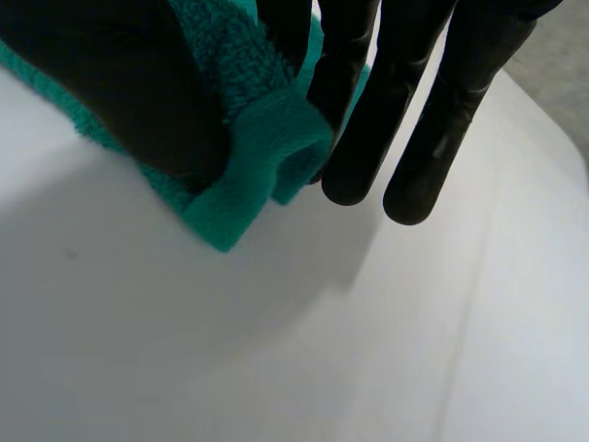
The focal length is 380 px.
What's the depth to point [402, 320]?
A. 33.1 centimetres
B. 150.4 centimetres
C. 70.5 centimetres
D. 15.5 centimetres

D

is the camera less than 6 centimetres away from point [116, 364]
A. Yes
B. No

B

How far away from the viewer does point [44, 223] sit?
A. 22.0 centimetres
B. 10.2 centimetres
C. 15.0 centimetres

B

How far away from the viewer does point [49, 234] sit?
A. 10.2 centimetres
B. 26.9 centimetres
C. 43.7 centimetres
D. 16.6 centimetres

A

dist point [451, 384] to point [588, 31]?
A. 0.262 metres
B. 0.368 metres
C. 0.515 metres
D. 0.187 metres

C

